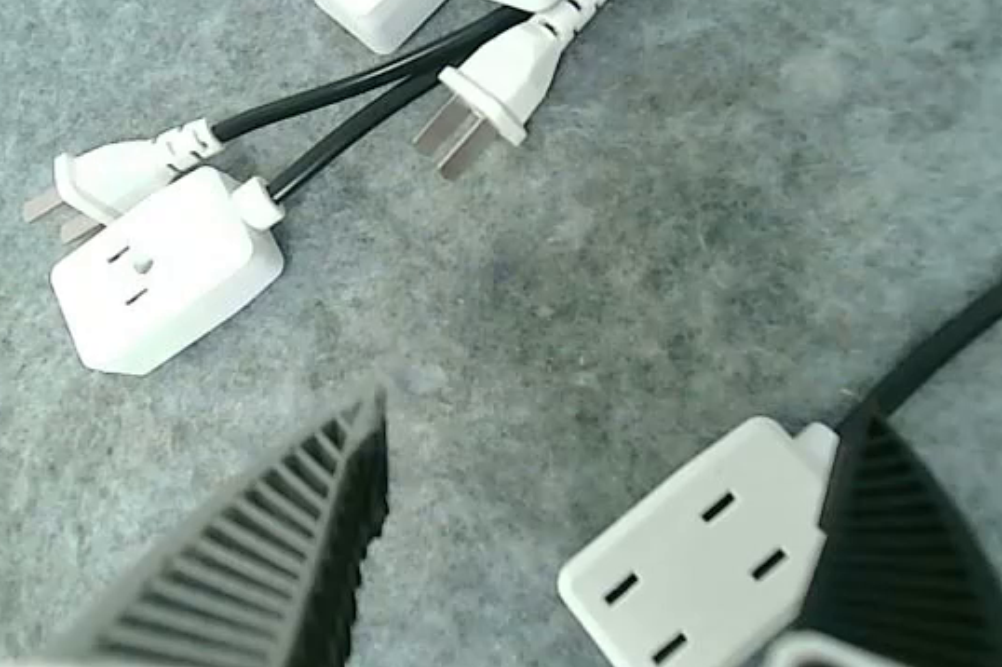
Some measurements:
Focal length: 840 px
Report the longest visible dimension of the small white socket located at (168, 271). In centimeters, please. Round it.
Approximately 6 centimeters
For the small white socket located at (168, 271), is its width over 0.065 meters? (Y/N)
N
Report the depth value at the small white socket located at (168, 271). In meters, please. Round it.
Approximately 0.19 meters
